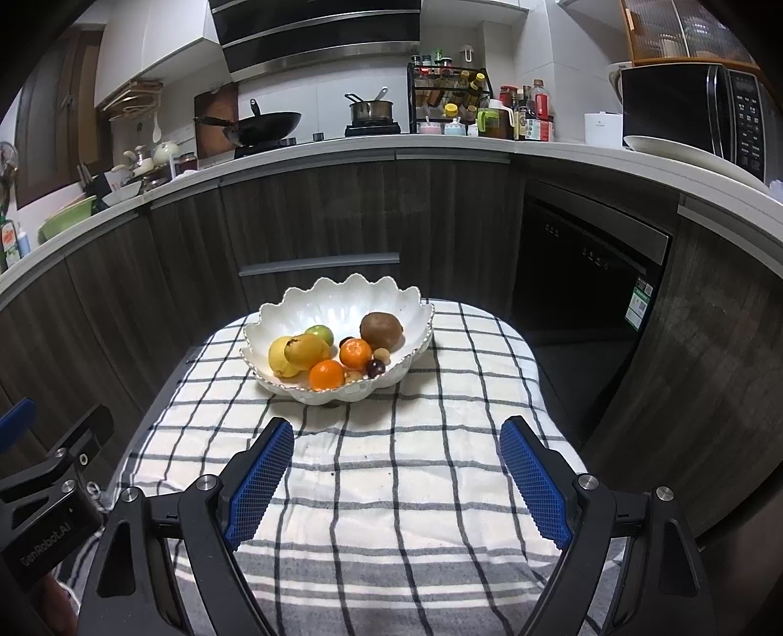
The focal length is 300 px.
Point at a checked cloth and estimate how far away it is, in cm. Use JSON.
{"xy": [398, 524], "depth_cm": 24.9}
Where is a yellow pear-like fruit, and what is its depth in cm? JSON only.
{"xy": [281, 367], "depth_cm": 39.0}
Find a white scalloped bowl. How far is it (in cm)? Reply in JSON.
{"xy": [338, 306], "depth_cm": 54.0}
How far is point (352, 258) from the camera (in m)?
0.976
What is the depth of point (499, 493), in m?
0.268
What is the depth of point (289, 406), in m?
0.381
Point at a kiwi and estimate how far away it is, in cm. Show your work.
Location: (381, 329)
Edge pixels: (360, 330), (402, 331)
Apparent size = √((402 - 360)² + (331 - 330)²) = 42 px
True size ≈ 6.2 cm
Distance = focal length · true size / apparent size = 300 · 6.2 / 42 = 44.3 cm
